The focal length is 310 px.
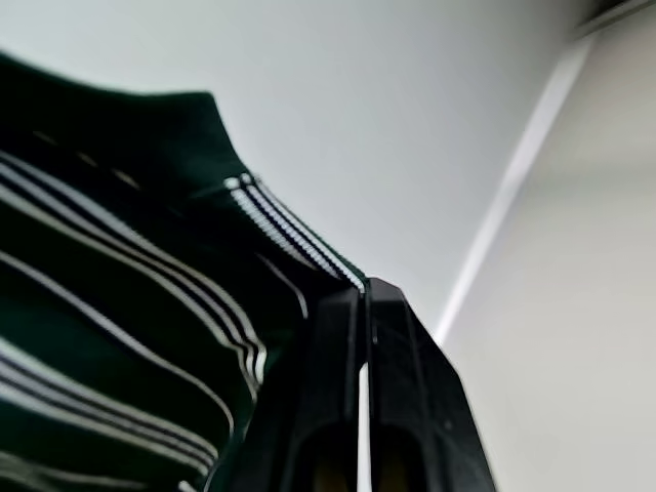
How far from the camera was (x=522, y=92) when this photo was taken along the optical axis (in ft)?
3.037

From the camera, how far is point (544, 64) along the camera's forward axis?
93.8cm

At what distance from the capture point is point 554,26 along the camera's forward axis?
0.924m

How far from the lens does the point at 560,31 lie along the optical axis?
0.936 meters

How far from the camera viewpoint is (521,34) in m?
0.888
